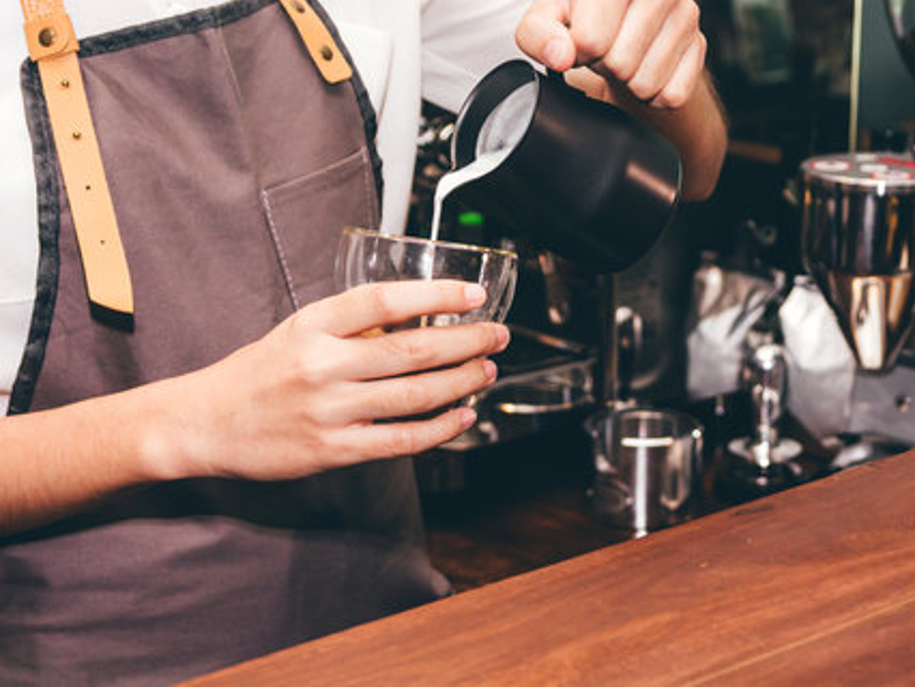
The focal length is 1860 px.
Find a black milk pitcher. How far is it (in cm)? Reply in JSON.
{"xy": [565, 168], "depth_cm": 90.1}
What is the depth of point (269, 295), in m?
1.02
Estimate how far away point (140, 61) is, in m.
0.98
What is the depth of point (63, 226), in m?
0.95
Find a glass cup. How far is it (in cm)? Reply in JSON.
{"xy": [428, 265], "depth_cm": 84.5}
